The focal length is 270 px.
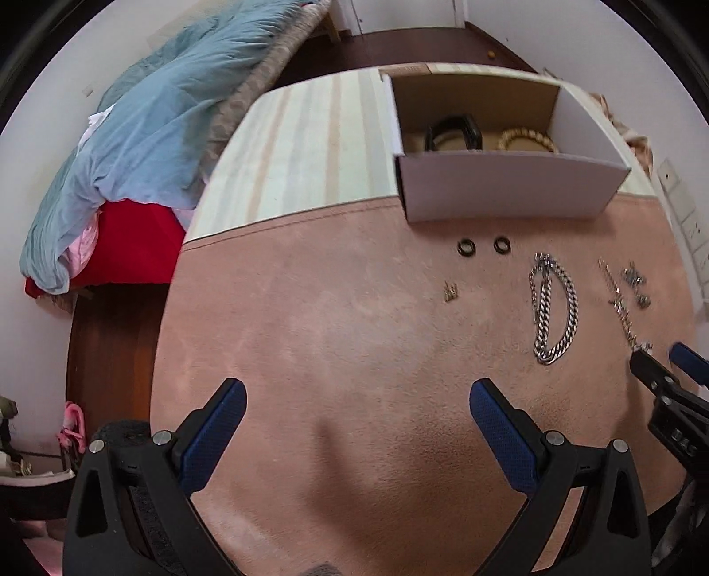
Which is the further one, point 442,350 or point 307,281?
point 307,281

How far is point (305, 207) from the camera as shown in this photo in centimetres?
23.1

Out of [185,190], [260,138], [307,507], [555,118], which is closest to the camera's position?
[307,507]

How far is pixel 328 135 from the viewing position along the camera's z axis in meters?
0.261

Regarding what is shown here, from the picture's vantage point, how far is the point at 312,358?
18.5 cm

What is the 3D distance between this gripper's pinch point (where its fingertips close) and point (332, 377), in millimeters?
53

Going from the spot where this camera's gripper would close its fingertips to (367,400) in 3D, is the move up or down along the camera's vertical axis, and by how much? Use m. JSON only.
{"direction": "down", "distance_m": 0.029}

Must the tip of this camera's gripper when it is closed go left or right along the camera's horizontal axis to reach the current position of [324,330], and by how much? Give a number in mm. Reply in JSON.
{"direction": "left", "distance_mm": 22}

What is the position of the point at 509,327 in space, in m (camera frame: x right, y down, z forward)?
(0.102, 0.017, 0.160)

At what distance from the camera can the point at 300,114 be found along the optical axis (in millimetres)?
291

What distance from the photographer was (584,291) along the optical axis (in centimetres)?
15.2

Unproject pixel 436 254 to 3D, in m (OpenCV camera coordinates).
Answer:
(0.058, -0.034, 0.189)

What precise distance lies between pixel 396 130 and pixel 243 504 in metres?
0.291

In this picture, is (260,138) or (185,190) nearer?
(260,138)

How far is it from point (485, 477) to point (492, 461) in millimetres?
12

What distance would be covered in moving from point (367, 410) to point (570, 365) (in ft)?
0.474

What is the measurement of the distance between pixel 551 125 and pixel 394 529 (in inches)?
15.07

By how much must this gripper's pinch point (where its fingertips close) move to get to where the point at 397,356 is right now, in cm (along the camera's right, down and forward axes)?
(2.7, 0.1, 4.2)

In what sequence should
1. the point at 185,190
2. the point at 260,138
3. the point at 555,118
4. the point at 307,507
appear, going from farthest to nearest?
the point at 185,190 → the point at 260,138 → the point at 555,118 → the point at 307,507

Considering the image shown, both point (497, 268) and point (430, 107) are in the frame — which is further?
point (430, 107)

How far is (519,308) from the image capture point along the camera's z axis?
162 millimetres

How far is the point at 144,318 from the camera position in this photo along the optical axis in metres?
0.867

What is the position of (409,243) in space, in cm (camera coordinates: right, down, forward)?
(3.9, -4.2, 19.6)

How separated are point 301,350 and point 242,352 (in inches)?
2.07

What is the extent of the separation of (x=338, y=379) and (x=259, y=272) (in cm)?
11.2

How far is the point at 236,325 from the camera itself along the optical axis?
0.208 m

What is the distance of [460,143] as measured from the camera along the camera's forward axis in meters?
0.216
